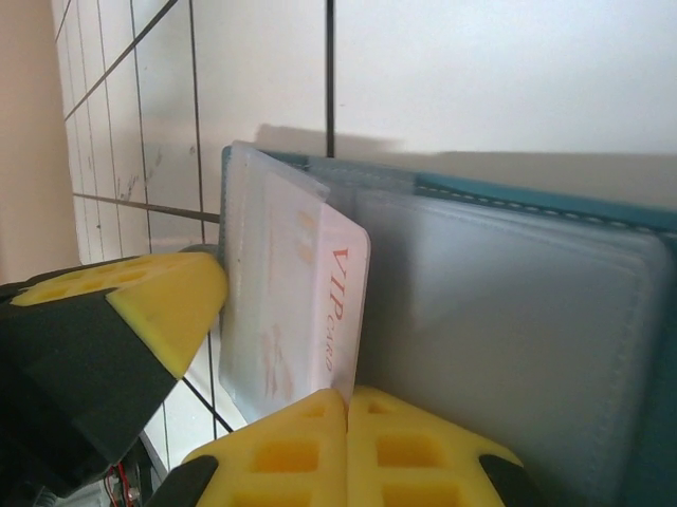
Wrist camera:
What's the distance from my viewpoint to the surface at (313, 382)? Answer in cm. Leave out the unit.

9.8

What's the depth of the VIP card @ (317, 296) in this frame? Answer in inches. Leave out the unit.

3.6

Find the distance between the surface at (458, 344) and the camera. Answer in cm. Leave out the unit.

8.1

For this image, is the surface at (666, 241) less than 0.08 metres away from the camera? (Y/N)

Y

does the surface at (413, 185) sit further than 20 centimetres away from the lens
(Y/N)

N

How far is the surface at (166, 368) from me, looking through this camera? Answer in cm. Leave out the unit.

13.2

